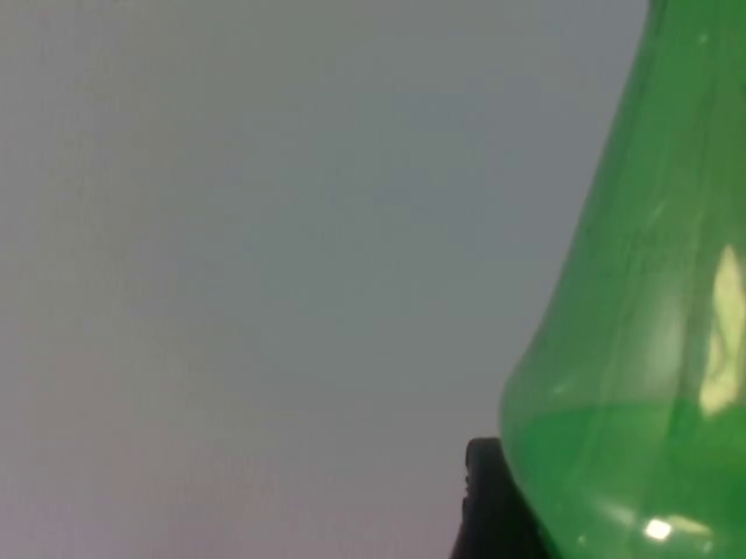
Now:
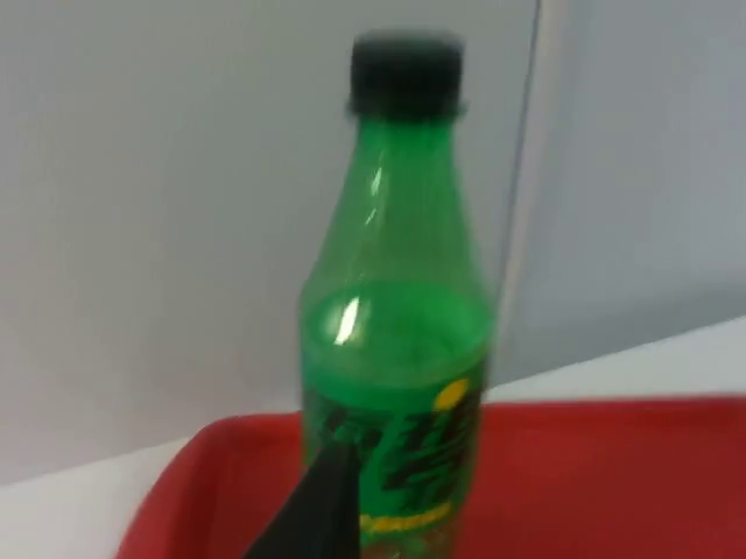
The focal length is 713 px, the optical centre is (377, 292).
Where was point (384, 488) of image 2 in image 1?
out of view
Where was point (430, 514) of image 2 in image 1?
out of view
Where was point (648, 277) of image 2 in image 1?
out of view
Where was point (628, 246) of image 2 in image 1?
out of view
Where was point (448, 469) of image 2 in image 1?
out of view
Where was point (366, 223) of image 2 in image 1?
moved
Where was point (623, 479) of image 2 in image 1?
out of view
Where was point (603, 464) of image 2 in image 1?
out of view
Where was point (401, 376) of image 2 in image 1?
out of view
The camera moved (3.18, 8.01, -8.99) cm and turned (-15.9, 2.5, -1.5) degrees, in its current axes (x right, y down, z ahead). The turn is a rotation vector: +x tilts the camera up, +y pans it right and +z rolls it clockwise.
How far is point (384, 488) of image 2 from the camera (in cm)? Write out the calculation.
Match in image 1: out of view, so can't triangulate
Estimated depth ~ 21.5 cm
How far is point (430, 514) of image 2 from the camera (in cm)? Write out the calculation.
Match in image 1: out of view, so can't triangulate
Estimated depth ~ 22.7 cm
